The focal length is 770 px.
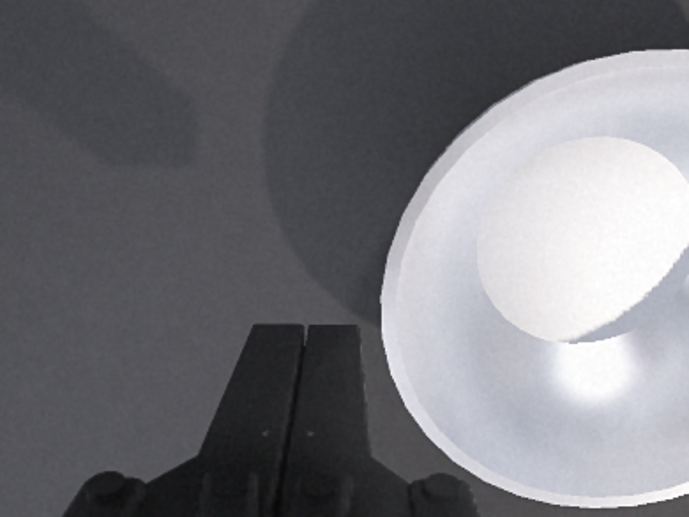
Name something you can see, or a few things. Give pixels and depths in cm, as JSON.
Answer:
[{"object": "bowl", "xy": [633, 277], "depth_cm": 19.0}]

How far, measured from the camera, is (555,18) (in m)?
0.168

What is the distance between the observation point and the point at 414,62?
172 mm

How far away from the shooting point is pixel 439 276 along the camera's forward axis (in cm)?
18.0

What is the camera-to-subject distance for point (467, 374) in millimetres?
186

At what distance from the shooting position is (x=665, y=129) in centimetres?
17.0

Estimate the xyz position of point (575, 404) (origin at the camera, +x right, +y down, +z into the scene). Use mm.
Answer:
(58, 37, 193)

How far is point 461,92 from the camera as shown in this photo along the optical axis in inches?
6.90

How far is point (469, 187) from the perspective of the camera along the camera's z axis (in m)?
0.174

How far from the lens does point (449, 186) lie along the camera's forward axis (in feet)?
0.544

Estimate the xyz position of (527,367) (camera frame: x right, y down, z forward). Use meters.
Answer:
(0.047, 0.028, 0.194)
